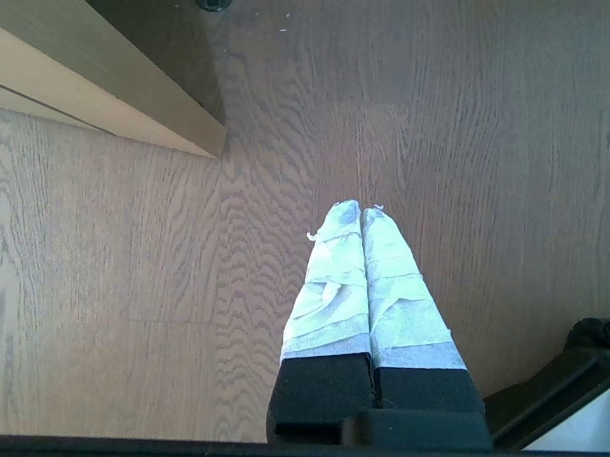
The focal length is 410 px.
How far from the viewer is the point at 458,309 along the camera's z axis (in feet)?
1.91

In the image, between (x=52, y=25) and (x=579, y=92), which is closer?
(x=52, y=25)

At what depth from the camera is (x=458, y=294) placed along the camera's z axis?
582 mm

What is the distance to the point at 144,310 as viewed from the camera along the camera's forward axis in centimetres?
60.1

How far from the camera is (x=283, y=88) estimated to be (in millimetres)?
600

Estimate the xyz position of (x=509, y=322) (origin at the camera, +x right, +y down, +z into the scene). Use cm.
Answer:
(29.3, 13.4, 57.7)

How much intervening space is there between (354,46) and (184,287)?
42.4cm

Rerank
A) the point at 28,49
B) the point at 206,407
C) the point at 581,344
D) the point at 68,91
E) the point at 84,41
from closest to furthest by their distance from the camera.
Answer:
1. the point at 28,49
2. the point at 84,41
3. the point at 68,91
4. the point at 581,344
5. the point at 206,407

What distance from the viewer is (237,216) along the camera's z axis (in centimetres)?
59.7

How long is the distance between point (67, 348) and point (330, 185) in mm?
452

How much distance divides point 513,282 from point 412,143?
0.805ft

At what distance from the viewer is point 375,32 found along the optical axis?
59.5cm

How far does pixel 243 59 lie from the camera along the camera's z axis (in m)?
0.60

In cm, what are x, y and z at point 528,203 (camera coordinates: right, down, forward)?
(31.9, -3.6, 57.8)

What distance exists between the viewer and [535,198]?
0.58m

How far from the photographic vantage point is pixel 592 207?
22.51 inches

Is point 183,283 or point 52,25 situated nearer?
point 52,25

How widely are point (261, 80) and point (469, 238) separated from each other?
0.38m

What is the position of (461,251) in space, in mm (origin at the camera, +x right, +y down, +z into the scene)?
(224, 33, 582)

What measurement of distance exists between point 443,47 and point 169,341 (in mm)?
580

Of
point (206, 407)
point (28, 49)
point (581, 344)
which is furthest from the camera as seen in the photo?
point (206, 407)

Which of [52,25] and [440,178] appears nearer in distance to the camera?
[52,25]

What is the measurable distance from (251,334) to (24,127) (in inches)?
17.57
